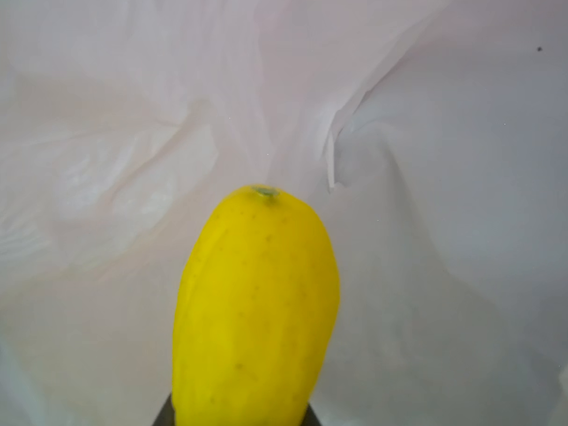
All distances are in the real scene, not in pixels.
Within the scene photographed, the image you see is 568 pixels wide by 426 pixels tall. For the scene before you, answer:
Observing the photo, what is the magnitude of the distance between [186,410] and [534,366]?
5.63 inches

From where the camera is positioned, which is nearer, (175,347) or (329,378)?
(175,347)

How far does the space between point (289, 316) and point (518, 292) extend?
0.13 metres

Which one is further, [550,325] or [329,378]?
[329,378]

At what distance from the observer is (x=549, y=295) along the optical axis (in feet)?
0.49

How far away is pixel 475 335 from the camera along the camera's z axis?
15.7 cm

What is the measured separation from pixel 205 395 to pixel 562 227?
16.6cm

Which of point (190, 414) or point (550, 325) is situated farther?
point (550, 325)

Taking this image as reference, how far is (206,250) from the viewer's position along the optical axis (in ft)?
0.23

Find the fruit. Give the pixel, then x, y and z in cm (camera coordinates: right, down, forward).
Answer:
(257, 316), at (-0.6, 2.1, 6.6)

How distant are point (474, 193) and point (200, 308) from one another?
16.5cm

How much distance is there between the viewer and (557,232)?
0.16 m

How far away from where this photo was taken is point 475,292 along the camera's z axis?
0.537 ft

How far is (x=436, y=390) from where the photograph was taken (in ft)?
0.51

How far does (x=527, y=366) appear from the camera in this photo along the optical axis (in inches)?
5.63

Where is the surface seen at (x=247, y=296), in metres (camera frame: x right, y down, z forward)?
(-0.008, 0.017, 0.067)

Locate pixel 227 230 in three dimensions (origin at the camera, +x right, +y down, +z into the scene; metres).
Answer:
(-0.013, 0.004, 0.070)

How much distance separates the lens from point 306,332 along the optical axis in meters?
0.07
